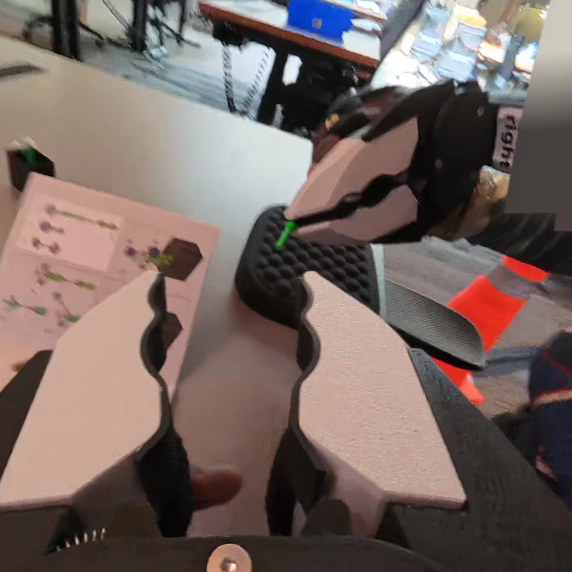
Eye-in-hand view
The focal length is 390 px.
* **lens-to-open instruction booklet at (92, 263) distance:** 218 millimetres
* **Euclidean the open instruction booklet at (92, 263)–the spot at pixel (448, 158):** 226 millimetres
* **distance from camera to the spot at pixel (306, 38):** 1569 millimetres
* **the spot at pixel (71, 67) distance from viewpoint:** 646 millimetres
